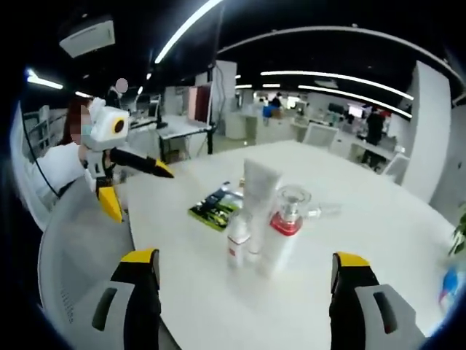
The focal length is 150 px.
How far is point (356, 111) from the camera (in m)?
3.397
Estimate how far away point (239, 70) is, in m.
4.387
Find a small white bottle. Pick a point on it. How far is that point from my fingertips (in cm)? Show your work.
Where the fingertips would meet: at (255, 244), depth ≈ 12.8 cm
Small white bottle: at (238, 236), depth ≈ 20.8 cm
Forward = object depth − fingertip depth = 20.8 − 12.8 = 8.0 cm
Right of the fingertips ≈ -1.7 cm
Down from the fingertips ≈ 2.2 cm
Total distance = √(forward² + right² + down²) = √(8.0² + (-1.7)² + 2.2²) = 8.5 cm
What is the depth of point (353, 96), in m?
3.273
